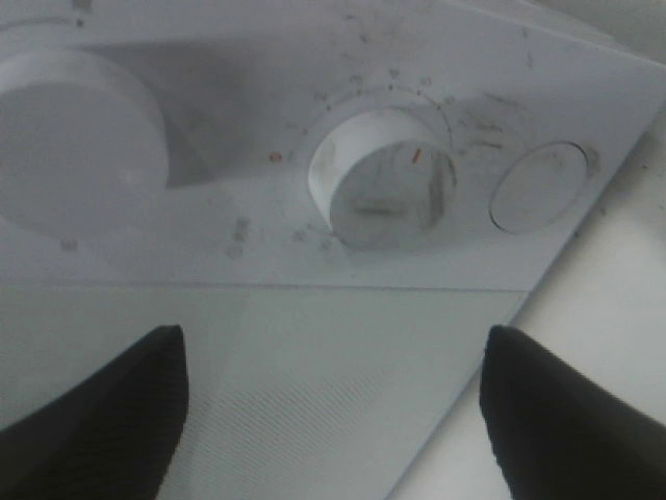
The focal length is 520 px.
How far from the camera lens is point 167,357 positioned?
108 millimetres

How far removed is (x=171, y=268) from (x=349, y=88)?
0.07 m

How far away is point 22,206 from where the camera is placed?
103mm

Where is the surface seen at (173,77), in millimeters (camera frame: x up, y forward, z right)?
(33, 113, -34)

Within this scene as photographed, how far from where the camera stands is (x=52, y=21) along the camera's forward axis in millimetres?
100

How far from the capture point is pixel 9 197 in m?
0.10

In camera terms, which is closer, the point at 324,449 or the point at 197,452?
the point at 197,452

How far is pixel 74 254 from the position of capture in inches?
5.21

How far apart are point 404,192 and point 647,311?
0.11 meters

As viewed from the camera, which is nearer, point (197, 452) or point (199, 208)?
point (199, 208)

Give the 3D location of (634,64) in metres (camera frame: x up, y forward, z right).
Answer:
(0.049, 0.154, 0.088)

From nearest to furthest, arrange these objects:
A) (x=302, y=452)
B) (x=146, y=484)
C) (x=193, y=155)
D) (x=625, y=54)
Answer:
(x=146, y=484) → (x=193, y=155) → (x=625, y=54) → (x=302, y=452)

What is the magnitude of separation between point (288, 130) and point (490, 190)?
7.1 cm

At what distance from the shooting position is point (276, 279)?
160 mm

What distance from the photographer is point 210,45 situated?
111 mm

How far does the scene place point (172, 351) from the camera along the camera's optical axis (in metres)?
0.11

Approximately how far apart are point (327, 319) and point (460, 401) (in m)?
0.12

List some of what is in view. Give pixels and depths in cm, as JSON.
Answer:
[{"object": "white dial", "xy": [383, 179], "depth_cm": 12.8}, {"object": "round button", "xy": [541, 185], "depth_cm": 17.1}]
